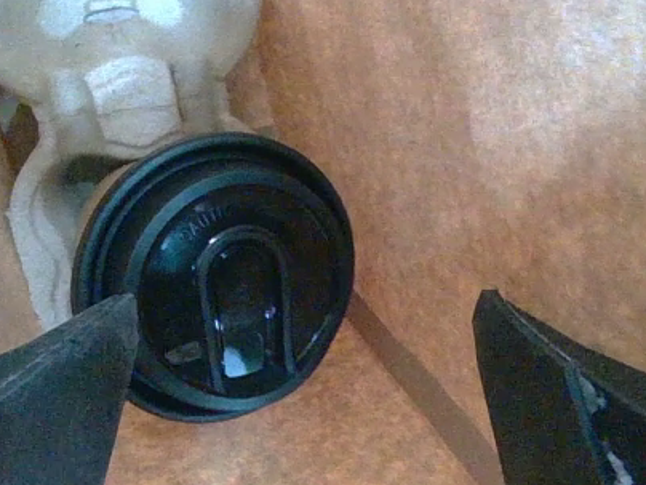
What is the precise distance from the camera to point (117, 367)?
0.136 meters

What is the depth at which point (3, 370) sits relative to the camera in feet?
0.316

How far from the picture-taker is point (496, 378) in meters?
0.135

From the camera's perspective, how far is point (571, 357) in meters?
0.104

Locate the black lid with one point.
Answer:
(215,277)

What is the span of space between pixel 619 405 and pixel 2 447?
0.084 meters

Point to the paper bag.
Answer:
[566,77]

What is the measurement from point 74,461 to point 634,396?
0.092 m

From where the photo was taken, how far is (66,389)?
10.7cm

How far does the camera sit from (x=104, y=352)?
127 millimetres

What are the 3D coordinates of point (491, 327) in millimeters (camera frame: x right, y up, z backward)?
(37, -19, -139)

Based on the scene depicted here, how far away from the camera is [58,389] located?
0.340 ft

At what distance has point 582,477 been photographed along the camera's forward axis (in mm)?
93

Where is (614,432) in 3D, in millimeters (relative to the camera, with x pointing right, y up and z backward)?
(38, -25, -84)
